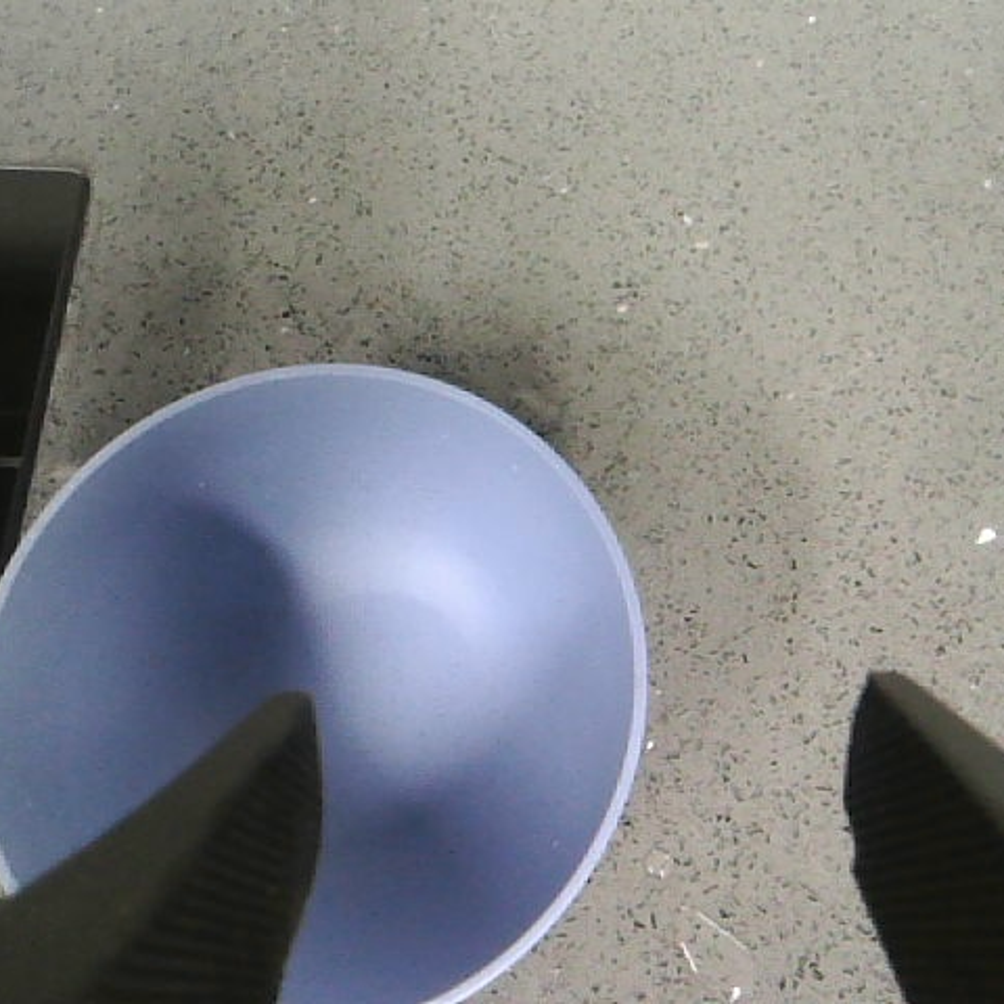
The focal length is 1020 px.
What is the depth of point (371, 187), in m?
0.35
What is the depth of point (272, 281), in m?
0.34
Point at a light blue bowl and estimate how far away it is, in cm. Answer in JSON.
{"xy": [348, 534], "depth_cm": 28.3}
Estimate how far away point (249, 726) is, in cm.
10.2
